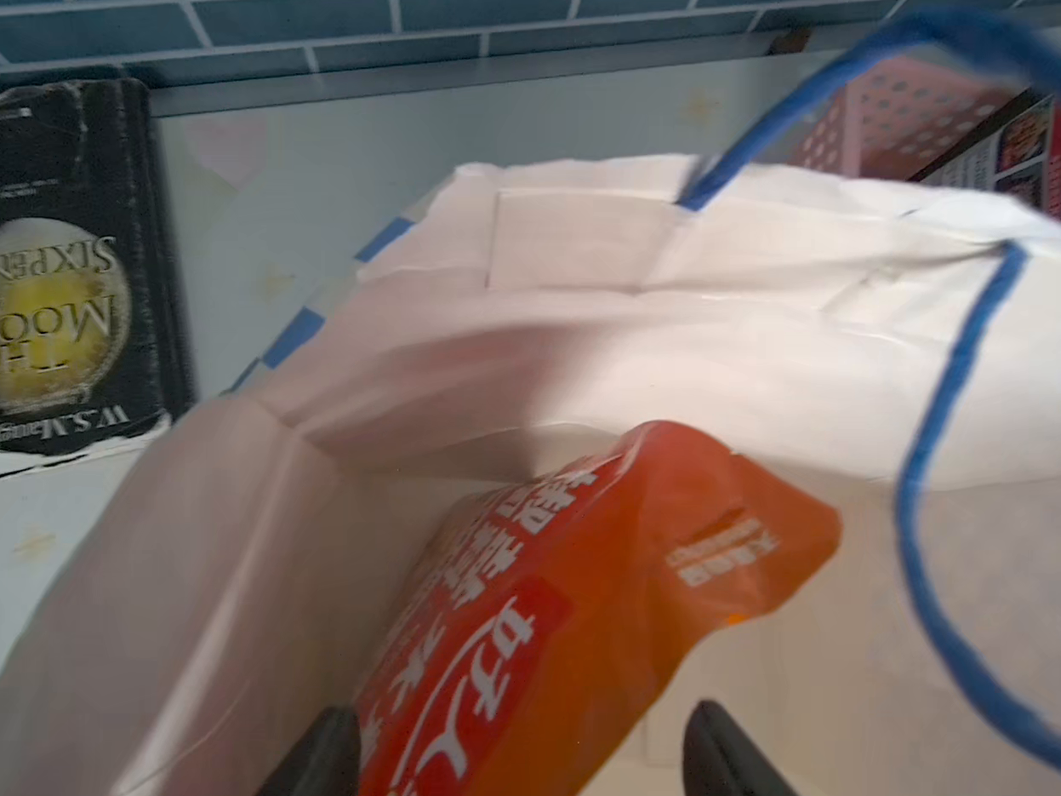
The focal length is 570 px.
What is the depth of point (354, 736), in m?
0.090
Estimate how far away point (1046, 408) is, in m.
0.162
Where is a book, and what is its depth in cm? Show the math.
Location: (82, 368)
Edge pixels: (3, 92), (66, 461)
Size in pixels = sqrt((66 - 3)^2 + (461 - 92)^2) = 374 px
Actual size: about 22.0 cm
Depth = focal length * actual size / size in pixels = 570 * 22.0 / 374 = 33.5 cm
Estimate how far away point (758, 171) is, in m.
0.109
